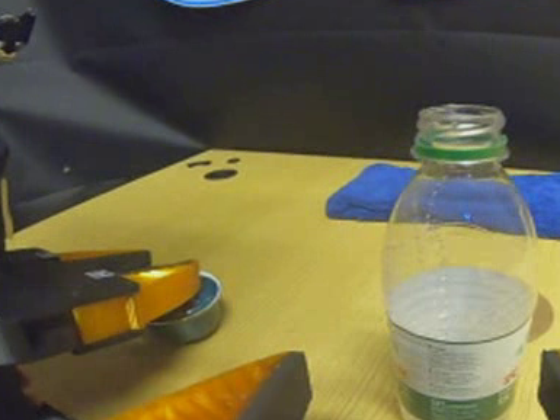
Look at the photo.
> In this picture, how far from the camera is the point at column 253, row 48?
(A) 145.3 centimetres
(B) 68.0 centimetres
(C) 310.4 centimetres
(B) 68.0 centimetres
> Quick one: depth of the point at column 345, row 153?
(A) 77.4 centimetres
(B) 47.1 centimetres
(A) 77.4 centimetres
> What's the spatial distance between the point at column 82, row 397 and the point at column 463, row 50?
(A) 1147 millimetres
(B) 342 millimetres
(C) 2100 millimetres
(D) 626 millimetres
(D) 626 millimetres
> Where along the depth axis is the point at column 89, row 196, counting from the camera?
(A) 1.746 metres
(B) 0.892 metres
(B) 0.892 metres
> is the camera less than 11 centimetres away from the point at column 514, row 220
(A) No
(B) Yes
(A) No
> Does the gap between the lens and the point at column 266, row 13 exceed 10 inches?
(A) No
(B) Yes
(B) Yes
